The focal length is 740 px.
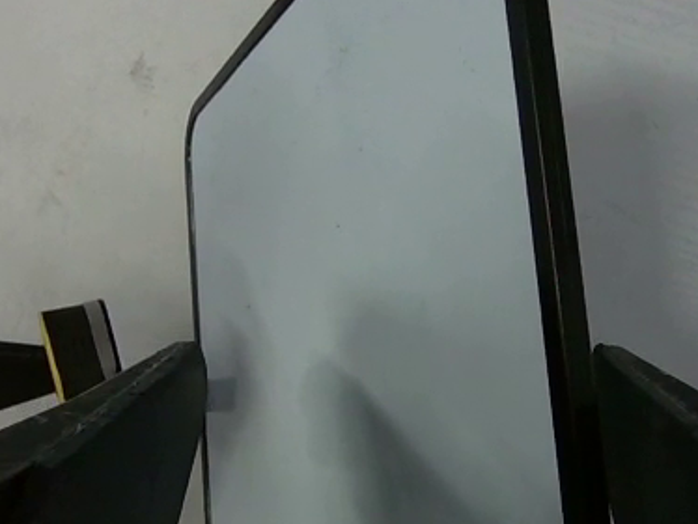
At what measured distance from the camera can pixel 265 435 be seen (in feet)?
0.744

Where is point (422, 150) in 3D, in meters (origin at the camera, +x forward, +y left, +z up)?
(0.144, -0.015, 0.022)

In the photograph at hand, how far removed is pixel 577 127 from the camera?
0.258 m

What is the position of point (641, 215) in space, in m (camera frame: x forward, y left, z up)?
(0.246, -0.100, 0.016)

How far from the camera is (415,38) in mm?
146

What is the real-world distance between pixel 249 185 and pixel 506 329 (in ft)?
0.446

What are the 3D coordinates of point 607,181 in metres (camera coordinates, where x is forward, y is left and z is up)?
(0.252, -0.091, 0.028)

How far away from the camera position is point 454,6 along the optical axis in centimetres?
13.4

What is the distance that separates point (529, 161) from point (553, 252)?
1.6 centimetres

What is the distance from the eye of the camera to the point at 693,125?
0.789 feet

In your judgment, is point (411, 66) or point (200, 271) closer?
point (411, 66)

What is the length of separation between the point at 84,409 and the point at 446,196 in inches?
2.79

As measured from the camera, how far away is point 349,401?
0.175 meters

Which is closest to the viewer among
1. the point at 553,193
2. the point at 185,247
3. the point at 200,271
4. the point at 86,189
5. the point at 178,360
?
the point at 553,193

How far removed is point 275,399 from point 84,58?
0.779ft

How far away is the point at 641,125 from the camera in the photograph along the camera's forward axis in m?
0.248

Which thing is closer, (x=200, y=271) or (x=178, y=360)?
(x=178, y=360)

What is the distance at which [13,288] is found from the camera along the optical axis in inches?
15.26

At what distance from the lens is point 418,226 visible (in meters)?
0.145

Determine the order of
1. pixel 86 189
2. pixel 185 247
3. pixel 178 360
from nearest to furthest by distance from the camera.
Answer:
pixel 178 360 → pixel 185 247 → pixel 86 189

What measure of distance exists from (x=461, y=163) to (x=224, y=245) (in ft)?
0.474

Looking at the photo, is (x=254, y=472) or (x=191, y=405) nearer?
(x=191, y=405)

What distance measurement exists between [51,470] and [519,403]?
0.227ft
